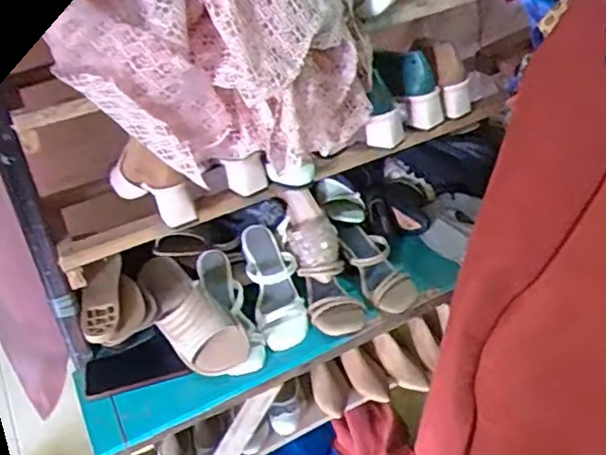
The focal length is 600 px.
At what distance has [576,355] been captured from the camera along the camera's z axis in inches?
37.80

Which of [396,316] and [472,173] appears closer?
[396,316]

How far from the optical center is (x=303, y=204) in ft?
3.425

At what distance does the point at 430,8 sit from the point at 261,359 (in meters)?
0.601

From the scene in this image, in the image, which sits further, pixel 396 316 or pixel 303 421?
pixel 303 421

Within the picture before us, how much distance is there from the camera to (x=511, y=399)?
1.076 metres

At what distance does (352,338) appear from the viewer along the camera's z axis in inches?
38.66

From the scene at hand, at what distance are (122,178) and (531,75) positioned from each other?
2.085 feet

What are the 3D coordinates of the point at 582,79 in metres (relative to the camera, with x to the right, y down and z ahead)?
(0.377, -0.199, 0.815)

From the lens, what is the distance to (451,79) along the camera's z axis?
0.972 meters

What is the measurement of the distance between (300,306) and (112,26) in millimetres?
538

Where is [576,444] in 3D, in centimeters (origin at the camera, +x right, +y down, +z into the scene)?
(45.8, 36.3, 101.0)

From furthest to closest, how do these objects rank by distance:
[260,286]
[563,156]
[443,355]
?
[443,355] > [260,286] > [563,156]

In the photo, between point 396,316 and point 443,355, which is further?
point 443,355

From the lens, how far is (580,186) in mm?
840

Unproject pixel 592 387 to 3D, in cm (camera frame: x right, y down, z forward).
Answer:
(46.3, 25.5, 96.5)

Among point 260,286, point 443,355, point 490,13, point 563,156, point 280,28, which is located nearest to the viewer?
point 280,28

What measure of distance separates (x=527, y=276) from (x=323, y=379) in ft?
1.770

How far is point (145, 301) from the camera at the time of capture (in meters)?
0.950

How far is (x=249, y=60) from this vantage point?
2.244 feet

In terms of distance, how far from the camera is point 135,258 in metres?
1.046

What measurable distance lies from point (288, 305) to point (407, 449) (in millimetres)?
489

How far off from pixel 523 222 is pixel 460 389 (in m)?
0.383
